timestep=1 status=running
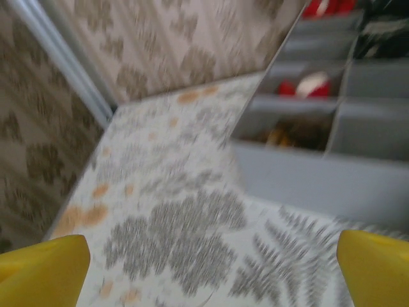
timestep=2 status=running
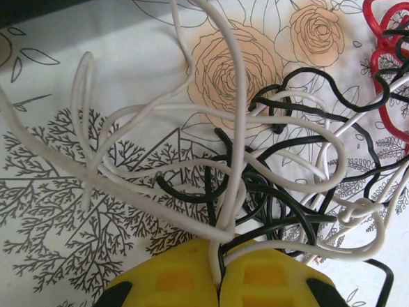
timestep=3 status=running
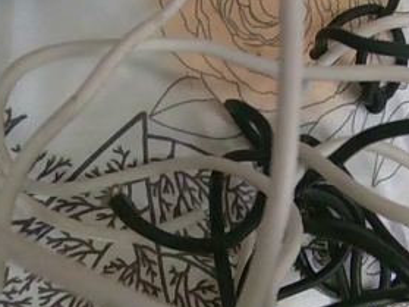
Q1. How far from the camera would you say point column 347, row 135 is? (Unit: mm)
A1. 98

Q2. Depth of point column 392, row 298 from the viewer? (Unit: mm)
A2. 77

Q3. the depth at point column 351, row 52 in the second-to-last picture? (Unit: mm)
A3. 113

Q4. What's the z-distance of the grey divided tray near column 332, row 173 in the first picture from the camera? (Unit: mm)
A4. 177

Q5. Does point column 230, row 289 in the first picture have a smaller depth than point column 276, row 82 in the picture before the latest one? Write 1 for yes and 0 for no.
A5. 0

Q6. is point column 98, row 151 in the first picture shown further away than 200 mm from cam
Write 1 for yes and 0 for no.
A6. 1

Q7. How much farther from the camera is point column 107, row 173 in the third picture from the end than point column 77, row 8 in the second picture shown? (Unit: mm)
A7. 267

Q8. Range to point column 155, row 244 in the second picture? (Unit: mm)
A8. 90

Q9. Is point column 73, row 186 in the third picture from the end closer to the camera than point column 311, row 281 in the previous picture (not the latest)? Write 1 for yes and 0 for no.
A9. 0

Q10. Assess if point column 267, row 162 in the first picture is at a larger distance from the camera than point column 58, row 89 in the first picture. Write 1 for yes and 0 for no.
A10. 0

